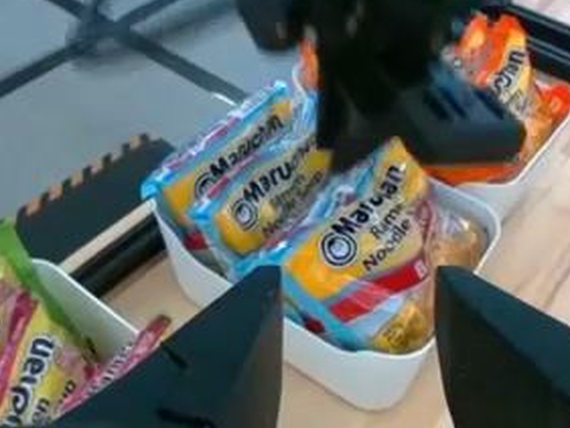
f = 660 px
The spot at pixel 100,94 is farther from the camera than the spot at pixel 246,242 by 157.5 cm.
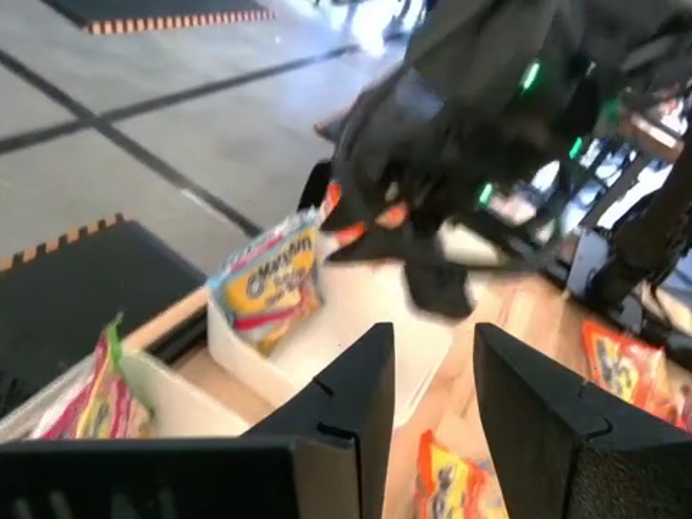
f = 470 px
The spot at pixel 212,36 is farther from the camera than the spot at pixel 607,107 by 272.1 cm.
